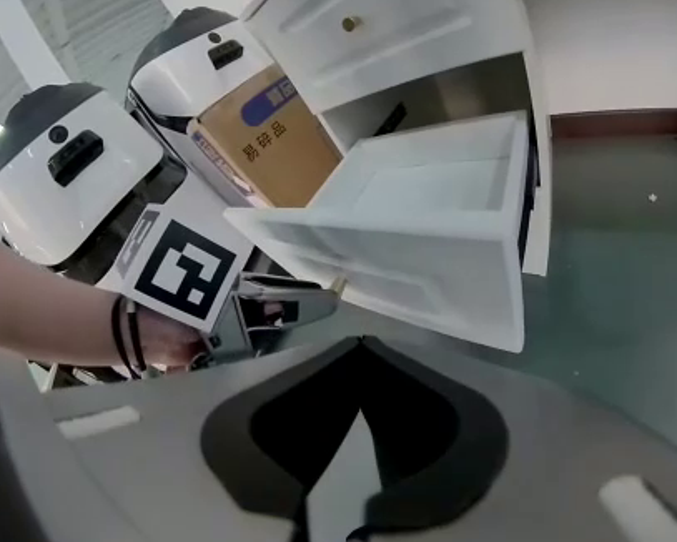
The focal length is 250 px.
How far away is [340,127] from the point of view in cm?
46.7

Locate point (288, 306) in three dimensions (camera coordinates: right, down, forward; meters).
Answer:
(-0.045, 0.033, 0.232)

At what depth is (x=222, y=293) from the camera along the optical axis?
0.585 feet

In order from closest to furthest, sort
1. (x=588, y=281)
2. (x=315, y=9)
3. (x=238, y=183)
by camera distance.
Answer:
(x=315, y=9) → (x=588, y=281) → (x=238, y=183)

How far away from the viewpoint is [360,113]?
0.493 meters

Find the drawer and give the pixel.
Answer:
[406,251]

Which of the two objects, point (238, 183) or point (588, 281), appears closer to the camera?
point (588, 281)

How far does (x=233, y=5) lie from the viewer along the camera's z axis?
0.740 m

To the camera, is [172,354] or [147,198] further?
[147,198]

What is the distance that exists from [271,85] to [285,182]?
28.3 centimetres

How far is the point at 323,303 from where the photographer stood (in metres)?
0.262

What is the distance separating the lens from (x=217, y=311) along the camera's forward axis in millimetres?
176

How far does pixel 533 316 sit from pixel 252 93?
0.895 m

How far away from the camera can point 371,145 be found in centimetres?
46.9

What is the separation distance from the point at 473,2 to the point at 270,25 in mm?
317

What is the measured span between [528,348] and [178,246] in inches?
24.27

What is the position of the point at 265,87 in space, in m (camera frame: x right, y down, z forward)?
(-0.218, -0.492, 0.567)

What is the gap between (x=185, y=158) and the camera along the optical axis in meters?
0.890
